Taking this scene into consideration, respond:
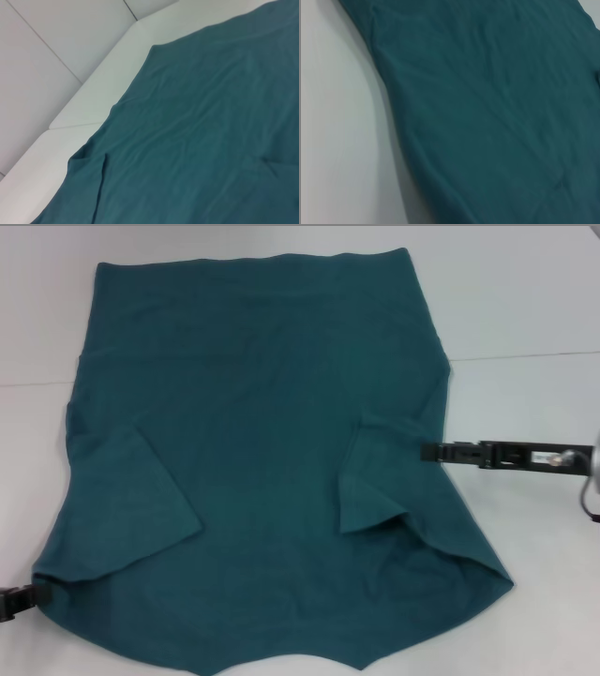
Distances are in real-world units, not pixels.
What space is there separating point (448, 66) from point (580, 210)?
0.166 metres

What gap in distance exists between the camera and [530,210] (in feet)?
0.931

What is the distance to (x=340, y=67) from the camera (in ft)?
0.853

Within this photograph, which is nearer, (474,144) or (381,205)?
(381,205)

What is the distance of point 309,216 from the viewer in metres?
0.187

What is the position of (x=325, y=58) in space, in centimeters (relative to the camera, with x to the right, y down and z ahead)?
(-8.7, -3.8, 25.7)

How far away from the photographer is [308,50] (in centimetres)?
25.2

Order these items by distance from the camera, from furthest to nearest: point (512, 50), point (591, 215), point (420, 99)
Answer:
point (512, 50), point (591, 215), point (420, 99)

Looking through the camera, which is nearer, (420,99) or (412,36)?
(420,99)

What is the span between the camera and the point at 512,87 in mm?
377

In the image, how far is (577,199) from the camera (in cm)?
32.8

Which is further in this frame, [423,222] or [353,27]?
[353,27]

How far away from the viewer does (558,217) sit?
30.0 centimetres

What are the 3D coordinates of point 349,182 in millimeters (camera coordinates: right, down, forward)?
(-57, 40, 211)

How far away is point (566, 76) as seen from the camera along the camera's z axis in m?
0.471

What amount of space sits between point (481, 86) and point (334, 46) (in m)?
0.137

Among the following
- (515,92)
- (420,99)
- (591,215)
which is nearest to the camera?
(420,99)

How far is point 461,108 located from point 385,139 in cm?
8.4

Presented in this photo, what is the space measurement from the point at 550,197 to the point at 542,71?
181 mm

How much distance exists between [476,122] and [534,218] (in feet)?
0.280

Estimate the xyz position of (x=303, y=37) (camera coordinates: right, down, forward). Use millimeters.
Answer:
(-102, -51, 256)

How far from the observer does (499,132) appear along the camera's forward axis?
1.044ft
